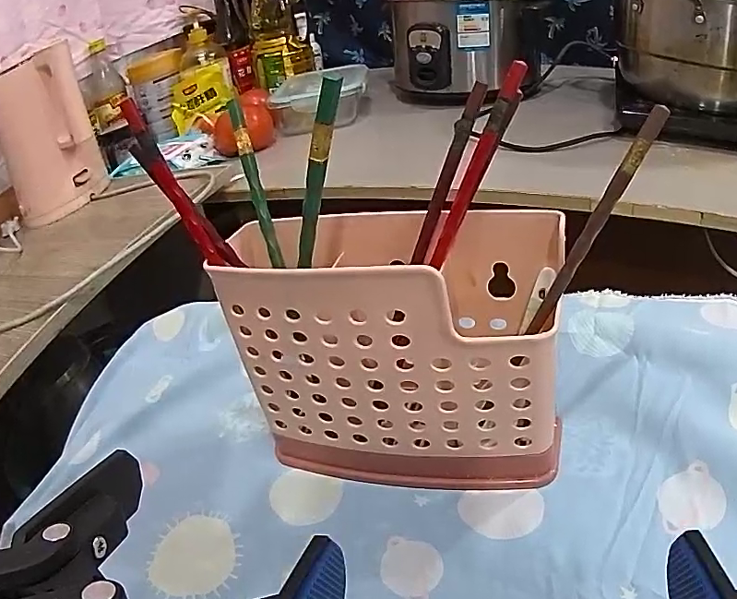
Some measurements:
### Compute the depth of the pale utensil at 538,297 in camera coordinates. (Unit: millimeters) Return JSON.
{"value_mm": 299}

### What's the camera's distance to the point at 136,541? (Unit: millimeters) Return JSON.
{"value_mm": 332}

### camera to the point at 730,49 longer than camera to the point at 386,92? Return JSON.
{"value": false}

